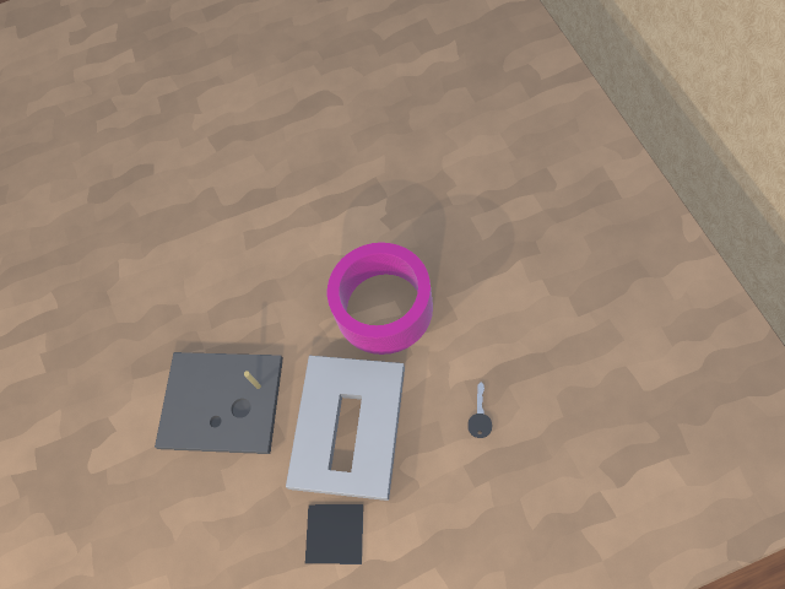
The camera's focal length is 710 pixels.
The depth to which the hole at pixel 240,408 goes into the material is 0.2 in.
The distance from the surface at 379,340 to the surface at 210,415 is 7.1 in.
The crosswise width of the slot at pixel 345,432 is 0.9 in.
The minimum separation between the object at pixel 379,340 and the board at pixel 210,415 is 2.5 in.
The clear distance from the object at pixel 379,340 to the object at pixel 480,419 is 2.9 in.
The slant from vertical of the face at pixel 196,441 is 90 degrees.
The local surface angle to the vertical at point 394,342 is 0 degrees.
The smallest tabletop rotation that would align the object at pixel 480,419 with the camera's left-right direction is 86 degrees.
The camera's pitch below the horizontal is 65 degrees.
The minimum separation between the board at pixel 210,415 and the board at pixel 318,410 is 0.9 in.
